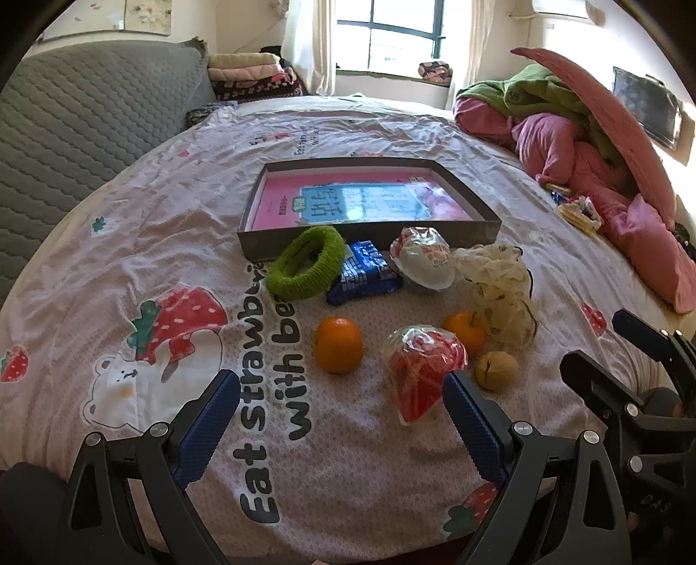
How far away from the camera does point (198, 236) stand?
0.30 m

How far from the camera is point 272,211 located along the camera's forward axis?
0.34 m

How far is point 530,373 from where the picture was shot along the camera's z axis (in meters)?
0.18

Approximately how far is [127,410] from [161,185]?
17.55 inches

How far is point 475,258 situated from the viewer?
19.2 centimetres

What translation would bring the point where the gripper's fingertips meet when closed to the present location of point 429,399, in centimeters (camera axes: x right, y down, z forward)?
(4.7, 2.0, 0.3)

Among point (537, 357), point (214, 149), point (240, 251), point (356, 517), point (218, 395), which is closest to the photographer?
point (218, 395)

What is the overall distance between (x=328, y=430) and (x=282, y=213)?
27.5 centimetres

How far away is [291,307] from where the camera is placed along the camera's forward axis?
0.730 feet

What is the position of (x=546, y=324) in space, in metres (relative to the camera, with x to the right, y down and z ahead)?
(0.207, 0.026, 0.216)

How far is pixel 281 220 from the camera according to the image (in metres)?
0.32

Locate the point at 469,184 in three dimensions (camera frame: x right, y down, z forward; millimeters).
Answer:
(240, -217, 441)

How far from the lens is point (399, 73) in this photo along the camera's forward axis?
7.027 ft

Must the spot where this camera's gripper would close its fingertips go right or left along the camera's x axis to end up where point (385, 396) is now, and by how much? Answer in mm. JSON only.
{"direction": "right", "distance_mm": 29}

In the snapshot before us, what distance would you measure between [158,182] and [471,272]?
1.871ft

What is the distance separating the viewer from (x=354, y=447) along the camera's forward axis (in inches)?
5.81

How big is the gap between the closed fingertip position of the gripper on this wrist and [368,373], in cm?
6.6

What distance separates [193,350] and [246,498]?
0.12 m

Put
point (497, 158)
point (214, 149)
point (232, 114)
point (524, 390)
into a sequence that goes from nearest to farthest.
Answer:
point (524, 390)
point (214, 149)
point (497, 158)
point (232, 114)

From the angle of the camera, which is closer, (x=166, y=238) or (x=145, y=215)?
(x=166, y=238)

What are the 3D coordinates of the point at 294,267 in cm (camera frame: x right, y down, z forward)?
(-4.6, -2.9, 24.6)

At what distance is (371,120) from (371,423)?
828mm

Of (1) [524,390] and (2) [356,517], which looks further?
(1) [524,390]

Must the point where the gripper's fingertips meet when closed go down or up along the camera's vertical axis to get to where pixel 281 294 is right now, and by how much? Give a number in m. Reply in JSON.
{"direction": "up", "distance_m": 0.037}

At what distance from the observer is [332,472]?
0.14m

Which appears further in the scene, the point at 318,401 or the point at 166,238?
the point at 166,238

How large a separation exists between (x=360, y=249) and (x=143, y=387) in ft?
0.74
